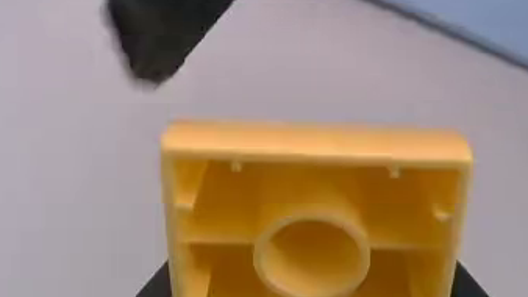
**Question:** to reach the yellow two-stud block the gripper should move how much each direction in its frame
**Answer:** Right by 0.1 centimeters, up by 1.9 centimeters, back by 1.1 centimeters

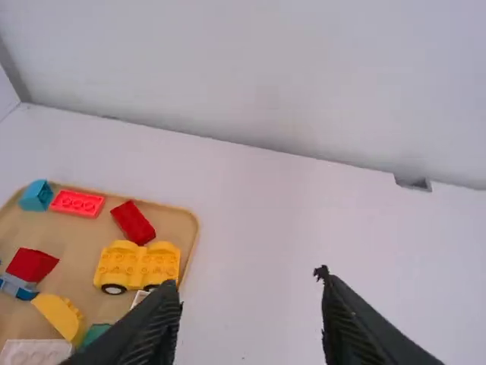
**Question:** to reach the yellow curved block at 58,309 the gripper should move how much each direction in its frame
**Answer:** Left by 19.9 centimeters, down by 17.6 centimeters, forward by 14.6 centimeters

